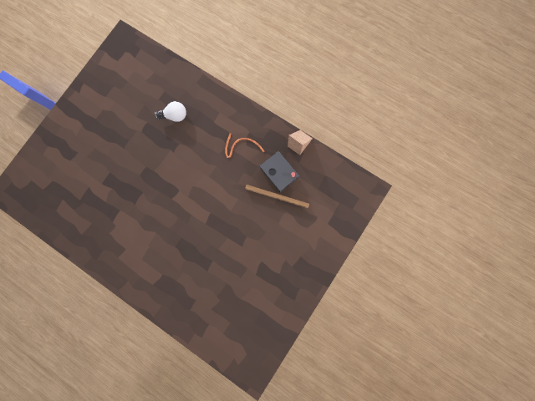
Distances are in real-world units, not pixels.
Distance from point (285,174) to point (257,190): 9.4 cm
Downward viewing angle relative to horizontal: 83 deg
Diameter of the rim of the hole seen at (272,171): 2.2 cm
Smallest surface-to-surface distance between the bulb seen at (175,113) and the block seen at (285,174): 27.7 cm
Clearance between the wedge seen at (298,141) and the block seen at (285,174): 3.6 cm
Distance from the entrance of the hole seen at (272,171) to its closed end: 1.2 cm
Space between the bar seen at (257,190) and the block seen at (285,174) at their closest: 0.9 cm
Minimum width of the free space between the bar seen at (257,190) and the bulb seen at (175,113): 28.2 cm
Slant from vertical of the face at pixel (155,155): 90 deg
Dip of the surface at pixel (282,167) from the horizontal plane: 0 deg
